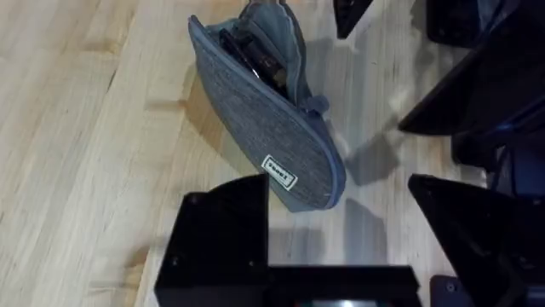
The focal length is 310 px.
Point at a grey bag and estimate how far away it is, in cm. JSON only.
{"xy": [277, 129], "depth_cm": 27.3}
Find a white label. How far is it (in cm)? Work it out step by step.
Pixel: (278, 173)
Opposite edges: (263, 160), (294, 185)
Size in pixels = √((294 - 263)² + (185 - 160)²) = 40 px
Physical size ≈ 3.9 cm
Distance = focal length × physical size / size in pixels = 310 × 3.9 / 40 = 30.2 cm
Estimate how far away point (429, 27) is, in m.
0.422
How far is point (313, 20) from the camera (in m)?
0.412
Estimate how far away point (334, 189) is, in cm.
28.1
